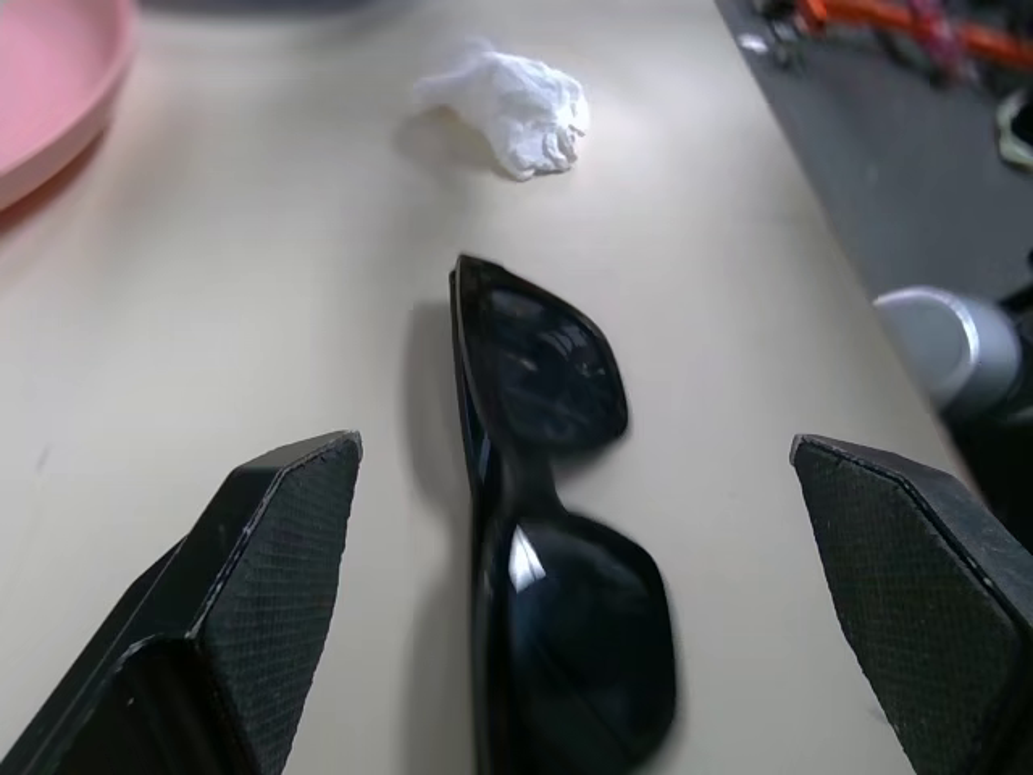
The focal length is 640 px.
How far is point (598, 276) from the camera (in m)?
0.216
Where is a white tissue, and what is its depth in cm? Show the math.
Pixel: (528, 105)
Opposite edges: (457, 63), (575, 151)
Apparent span = √((575 - 457)² + (151 - 63)²) = 147 px
Physical span ≈ 5.8 cm
Distance = focal length · physical span / apparent span = 640 · 5.8 / 147 = 25.3 cm
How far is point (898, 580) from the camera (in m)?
0.074
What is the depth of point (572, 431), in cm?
17.1
